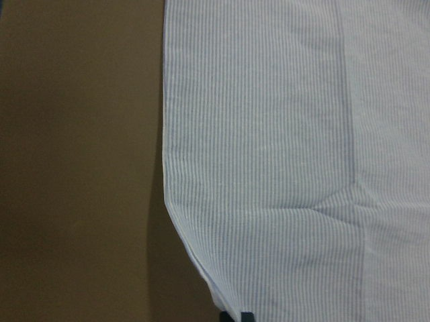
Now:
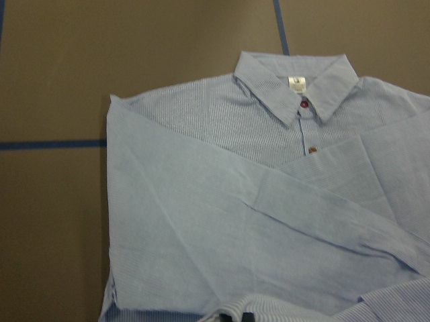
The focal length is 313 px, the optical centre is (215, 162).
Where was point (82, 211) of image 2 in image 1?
out of view
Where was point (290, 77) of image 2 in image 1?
out of view
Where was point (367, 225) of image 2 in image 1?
out of view
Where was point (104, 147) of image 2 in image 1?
out of view
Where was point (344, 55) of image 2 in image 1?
out of view
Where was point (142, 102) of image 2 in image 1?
out of view
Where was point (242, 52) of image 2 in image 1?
out of view
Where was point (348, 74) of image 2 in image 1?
out of view
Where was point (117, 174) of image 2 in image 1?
out of view
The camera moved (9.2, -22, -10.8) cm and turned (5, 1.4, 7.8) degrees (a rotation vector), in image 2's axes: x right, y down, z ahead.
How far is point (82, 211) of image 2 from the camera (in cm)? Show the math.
Same point in image 1: out of view, so can't triangulate
Depth ≈ 35.8 cm
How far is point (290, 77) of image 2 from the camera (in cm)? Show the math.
Same point in image 1: out of view, so can't triangulate
Depth ≈ 46.3 cm
